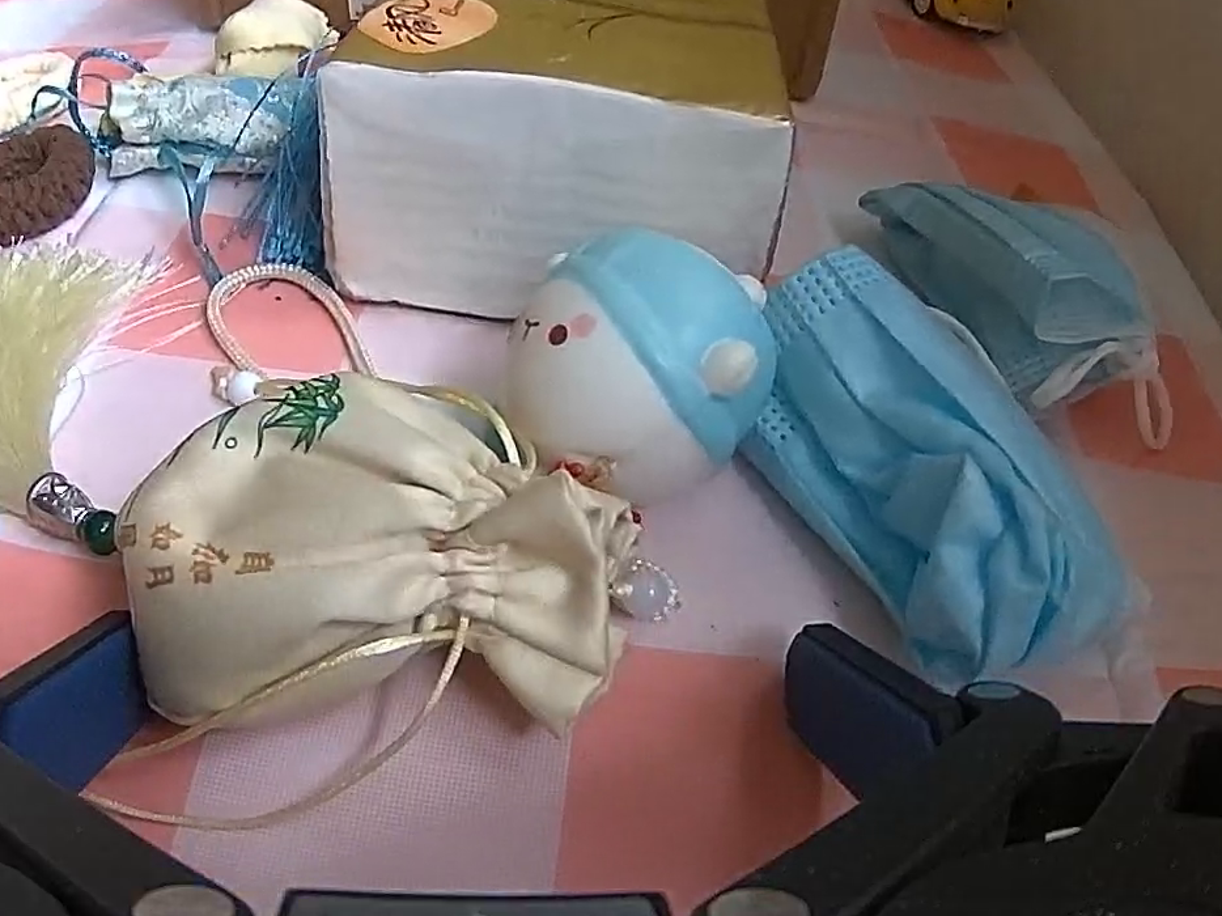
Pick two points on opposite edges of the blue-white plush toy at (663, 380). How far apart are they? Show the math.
Actual size ≈ 4.3 cm
Edge pixels: (529, 304), (748, 429)
Size in the image = √((748 - 529)² + (429 - 304)²) = 252 px
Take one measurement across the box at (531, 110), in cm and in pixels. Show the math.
Actual size ≈ 9.4 cm
Edge pixels: (322, 119), (789, 101)
Size in the image = √((789 - 322)² + (119 - 101)²) = 467 px
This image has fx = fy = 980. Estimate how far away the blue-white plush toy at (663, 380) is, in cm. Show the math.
Distance = focal length · actual size / size in the image = 980 · 4.3 / 252 = 16.7 cm
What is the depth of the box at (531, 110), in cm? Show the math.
Distance = focal length · actual size / size in the image = 980 · 9.4 / 467 = 19.7 cm
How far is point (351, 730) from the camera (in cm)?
14.5
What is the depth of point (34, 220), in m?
0.24
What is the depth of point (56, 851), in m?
0.06
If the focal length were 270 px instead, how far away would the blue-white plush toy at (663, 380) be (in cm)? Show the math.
Distance = focal length · actual size / size in the image = 270 · 4.3 / 252 = 4.6 cm
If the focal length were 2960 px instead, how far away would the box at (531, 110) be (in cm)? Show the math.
Distance = focal length · actual size / size in the image = 2960 · 9.4 / 467 = 59.6 cm
